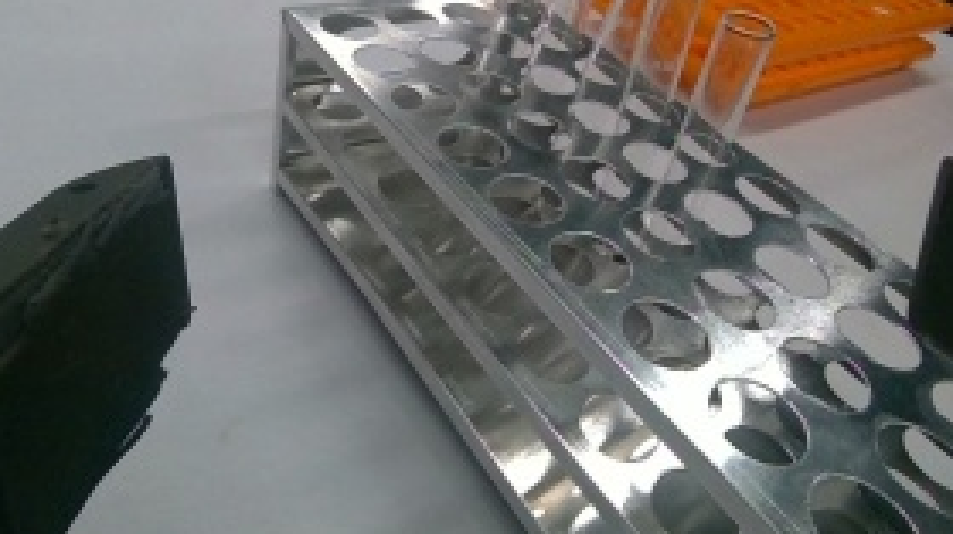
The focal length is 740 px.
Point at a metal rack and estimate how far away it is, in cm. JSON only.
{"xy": [716, 423], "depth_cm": 13.3}
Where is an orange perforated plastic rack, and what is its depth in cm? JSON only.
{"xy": [852, 15], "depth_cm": 44.4}
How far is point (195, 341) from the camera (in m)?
0.211
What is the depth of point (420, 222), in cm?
20.7
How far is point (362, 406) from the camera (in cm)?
20.5
